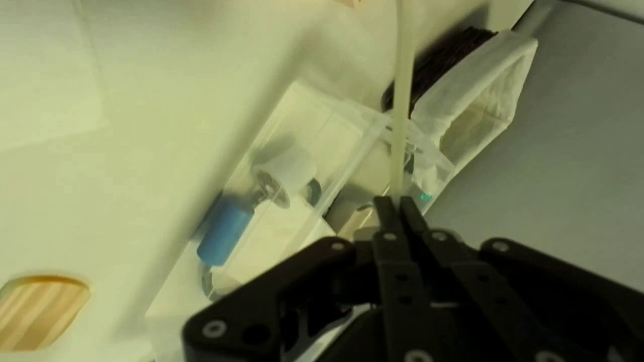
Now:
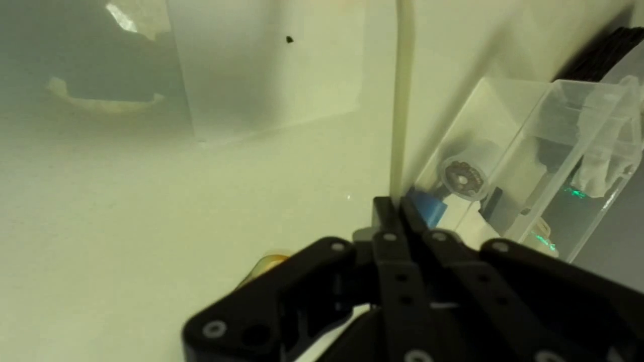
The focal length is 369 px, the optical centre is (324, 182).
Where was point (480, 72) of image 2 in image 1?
[290, 77]
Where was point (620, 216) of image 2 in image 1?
[465, 206]
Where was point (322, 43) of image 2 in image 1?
[12, 59]
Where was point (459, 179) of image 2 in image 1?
[266, 187]
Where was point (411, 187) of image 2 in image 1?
[220, 192]
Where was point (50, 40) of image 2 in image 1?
out of view
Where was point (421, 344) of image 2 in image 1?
on the gripper
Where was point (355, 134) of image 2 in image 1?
[114, 149]
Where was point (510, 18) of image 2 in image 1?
[319, 21]
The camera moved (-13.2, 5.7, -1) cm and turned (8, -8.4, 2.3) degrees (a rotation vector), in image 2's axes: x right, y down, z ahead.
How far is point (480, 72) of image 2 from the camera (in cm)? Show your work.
In image 1: (290, 77)
Lens distortion: small
Corrected for the turn = (290, 77) rotated by (-8, 8.4, -2.3) degrees = (341, 132)
Disparity in x = 341 - 480 = -139 px
Pixels from centre = 341 - 324 = 17 px
Depth = (focal length * move right - pixels from centre * move ahead) / disparity = (369 * (-13.2) - 17 * (-1)) / (-139) = (-4870.8 - (-17)) / (-139) = -4853.8 / (-139) = 34.9 cm
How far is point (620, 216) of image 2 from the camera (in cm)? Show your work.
In image 1: (465, 206)
Lens distortion: small
Corrected for the turn = (465, 206) rotated by (-8, 8.4, -2.3) degrees = (537, 255)
Disparity in x = 537 - 620 = -83 px
Pixels from centre = 537 - 324 = 213 px
Depth = (focal length * move right - pixels from centre * move ahead) / disparity = (369 * (-13.2) - 213 * (-1)) / (-83) = (-4870.8 - (-213)) / (-83) = -4657.8 / (-83) = 56.1 cm
